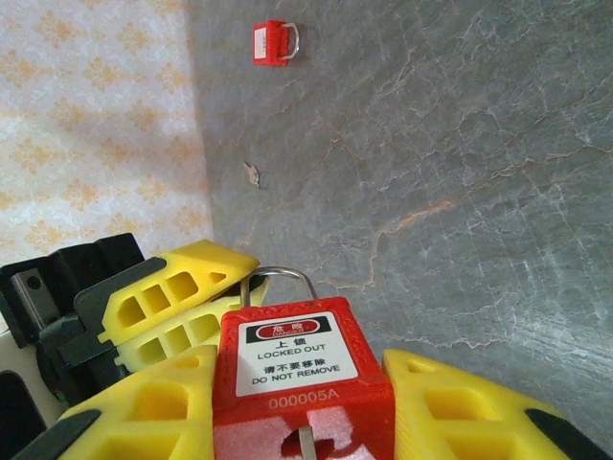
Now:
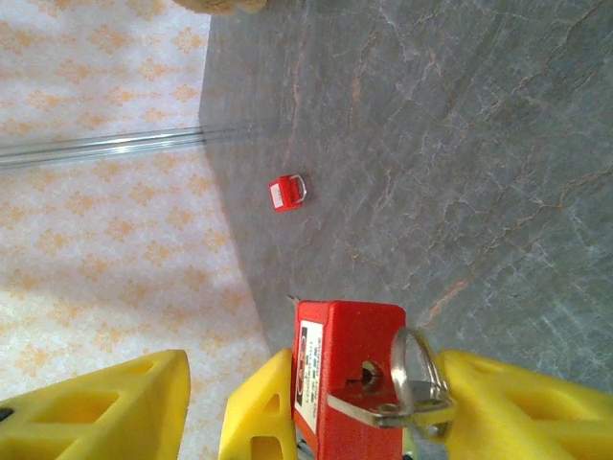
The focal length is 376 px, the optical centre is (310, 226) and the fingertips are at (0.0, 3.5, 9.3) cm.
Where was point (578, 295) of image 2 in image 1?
[575, 251]
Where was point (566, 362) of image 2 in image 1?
[527, 307]
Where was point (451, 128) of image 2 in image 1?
[517, 15]
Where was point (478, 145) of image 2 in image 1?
[543, 47]
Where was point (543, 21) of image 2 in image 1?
out of view
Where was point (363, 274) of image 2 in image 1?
[338, 162]
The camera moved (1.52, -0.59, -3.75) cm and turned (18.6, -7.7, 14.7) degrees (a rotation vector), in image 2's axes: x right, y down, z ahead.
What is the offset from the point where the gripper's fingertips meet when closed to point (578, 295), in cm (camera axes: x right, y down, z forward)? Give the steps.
Same point in image 1: (575, 251)
Lens distortion: small
Corrected for the turn = (575, 251) rotated by (-18.6, 7.7, -14.7) degrees = (689, 300)
Shift in x = 689 - 578 = 111 px
Pixels from centre = 689 - 310 = 379 px
Depth = (focal length × move right - pixels from centre × move ahead) / shift = (376 × 1.52 - 379 × (-3.75)) / 111 = (571.52 - (-1421.25)) / 111 = 1992.77 / 111 = 18.0 cm
Right of the camera = (x - centre x) × depth / focal length = (578 - 310) × 18.0 / 376 = 12.8 cm
Down from the camera = (y - centre y) × depth / focal length = (295 - 226) × 18.0 / 376 = 3.3 cm
Offset = (right, down, depth) - fingertips = (12.8, 3.3, 18.0) - (0.0, 3.5, 9.3) = (12.8, -0.2, 8.7) cm
Between the fingers? no
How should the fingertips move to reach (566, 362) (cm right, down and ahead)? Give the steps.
Same point in image 1: (527, 307)
Lens distortion: small
Corrected for the turn = (527, 307) rotated by (-18.6, 7.7, -14.7) degrees = (666, 382)
Shift in x = 666 - 566 = 100 px
Pixels from centre = 666 - 310 = 356 px
Depth = (focal length × move right - pixels from centre × move ahead) / shift = (376 × 1.52 - 356 × (-3.75)) / 100 = (571.52 - (-1335)) / 100 = 1906.52 / 100 = 19.1 cm
Right of the camera ≈ 13.2 cm
Down from the camera ≈ 7.0 cm
Offset = (right, down, depth) - fingertips = (13.2, 7.0, 19.1) - (0.0, 3.5, 9.3) = (13.2, 3.5, 9.8) cm
Between the fingers? no
